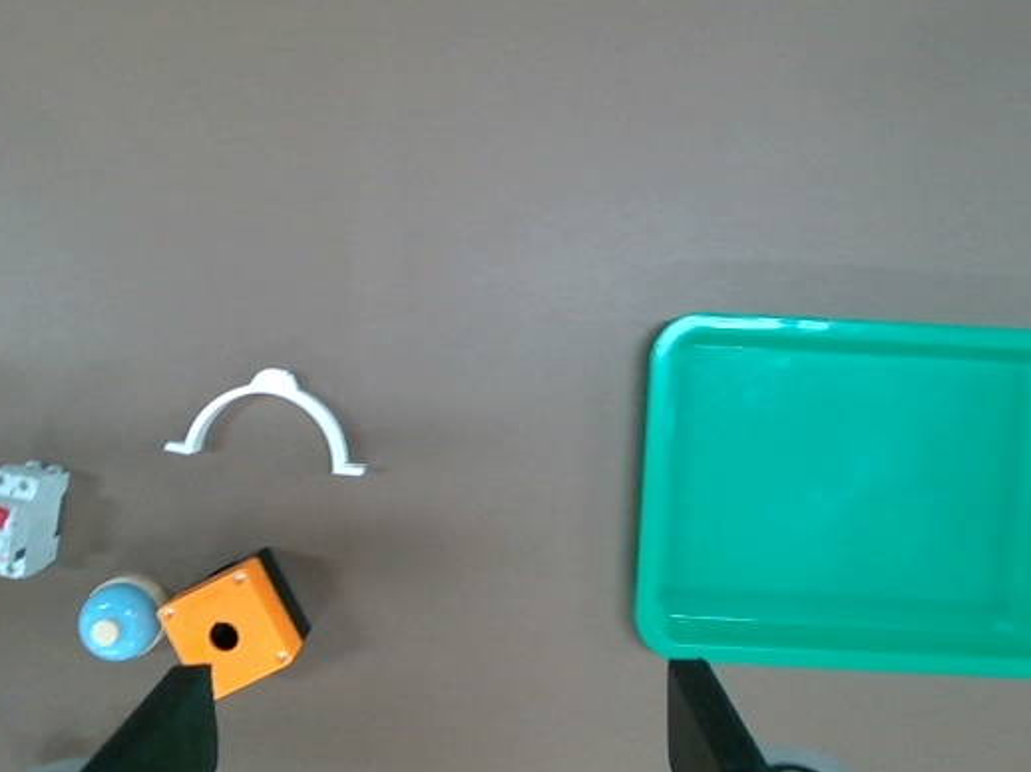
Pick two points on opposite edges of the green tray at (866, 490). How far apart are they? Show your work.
Physical span ≈ 26.2 cm
Opposite edges: (857, 667), (876, 323)
Span in the image = √((876 − 857)² + (667 − 323)²) = 345 px
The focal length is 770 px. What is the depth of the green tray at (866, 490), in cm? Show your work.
Distance = focal length × physical span ÷ span in the image = 770 × 26.2 ÷ 345 = 58.5 cm
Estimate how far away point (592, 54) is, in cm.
57.7
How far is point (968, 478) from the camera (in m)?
0.596
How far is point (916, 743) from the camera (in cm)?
61.1
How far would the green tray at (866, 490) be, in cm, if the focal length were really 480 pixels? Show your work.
Distance = focal length × physical span ÷ span in the image = 480 × 26.2 ÷ 345 = 36.5 cm
